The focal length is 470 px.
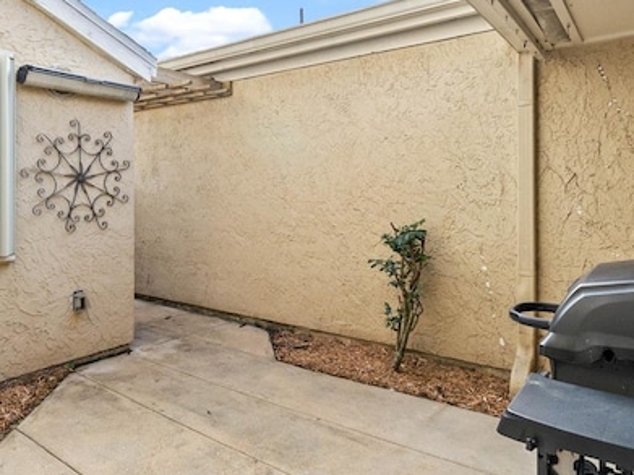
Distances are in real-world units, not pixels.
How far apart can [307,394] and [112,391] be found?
1865 millimetres

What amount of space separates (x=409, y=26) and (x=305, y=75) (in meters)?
1.59

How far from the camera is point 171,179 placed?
779 cm

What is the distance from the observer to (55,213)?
5.02 meters

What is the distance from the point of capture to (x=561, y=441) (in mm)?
1477

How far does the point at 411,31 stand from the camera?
5076 mm

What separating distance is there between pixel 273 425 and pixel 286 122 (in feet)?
12.8

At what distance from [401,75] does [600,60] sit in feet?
6.35

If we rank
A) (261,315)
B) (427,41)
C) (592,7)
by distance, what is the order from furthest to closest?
(261,315) > (427,41) > (592,7)

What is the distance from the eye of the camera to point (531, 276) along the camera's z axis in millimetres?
4555

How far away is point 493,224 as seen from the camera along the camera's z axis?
4.83 m

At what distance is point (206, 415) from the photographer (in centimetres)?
407

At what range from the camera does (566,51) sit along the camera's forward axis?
4.23m

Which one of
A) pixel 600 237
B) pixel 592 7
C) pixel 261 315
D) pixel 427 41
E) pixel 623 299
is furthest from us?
pixel 261 315

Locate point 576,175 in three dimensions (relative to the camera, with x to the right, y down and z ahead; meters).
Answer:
(2.32, -0.57, 4.33)

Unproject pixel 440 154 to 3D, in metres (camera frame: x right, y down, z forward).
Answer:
(1.32, -0.91, 5.11)

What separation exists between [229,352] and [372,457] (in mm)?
2667

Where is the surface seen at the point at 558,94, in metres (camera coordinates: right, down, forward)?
(2.19, -1.31, 4.32)

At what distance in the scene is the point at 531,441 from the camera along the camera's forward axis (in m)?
1.54

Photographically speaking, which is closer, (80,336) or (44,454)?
(44,454)

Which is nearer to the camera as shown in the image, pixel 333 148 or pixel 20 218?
pixel 20 218

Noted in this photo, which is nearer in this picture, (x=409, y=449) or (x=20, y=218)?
(x=409, y=449)

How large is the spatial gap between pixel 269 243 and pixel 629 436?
5.51 meters
